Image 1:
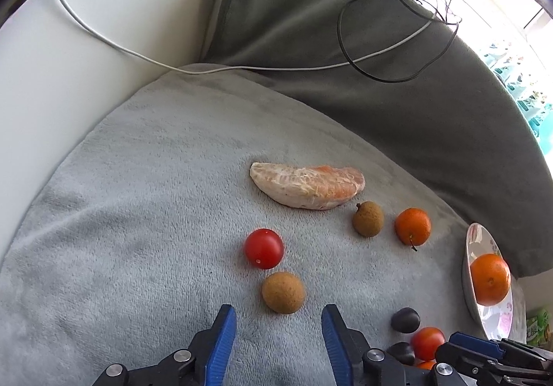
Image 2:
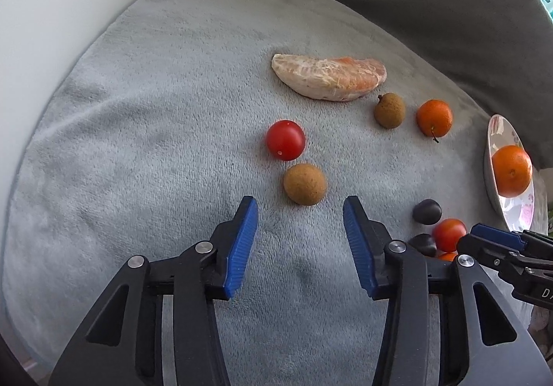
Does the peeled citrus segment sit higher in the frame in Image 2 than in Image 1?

yes

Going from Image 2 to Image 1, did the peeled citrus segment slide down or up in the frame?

down

